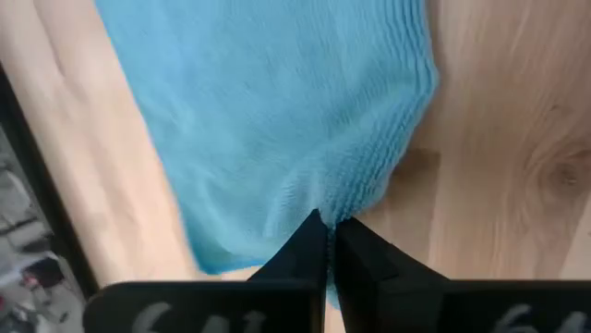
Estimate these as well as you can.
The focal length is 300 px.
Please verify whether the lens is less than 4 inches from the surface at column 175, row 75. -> No.
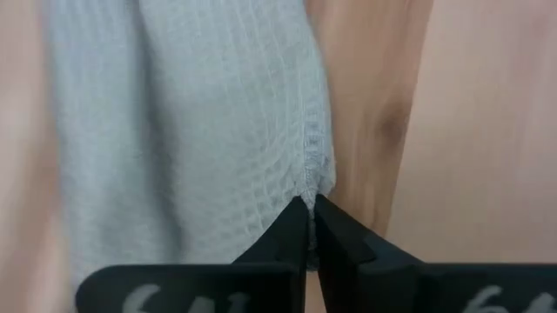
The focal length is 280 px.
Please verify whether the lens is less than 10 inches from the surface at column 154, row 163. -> Yes.
